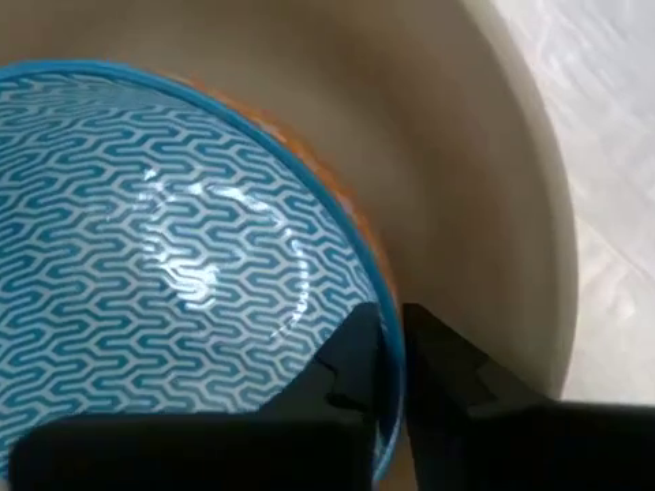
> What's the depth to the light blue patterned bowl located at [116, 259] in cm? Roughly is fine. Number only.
14
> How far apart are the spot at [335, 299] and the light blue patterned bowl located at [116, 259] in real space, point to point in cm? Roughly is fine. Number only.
7
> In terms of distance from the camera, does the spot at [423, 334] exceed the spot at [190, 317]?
no
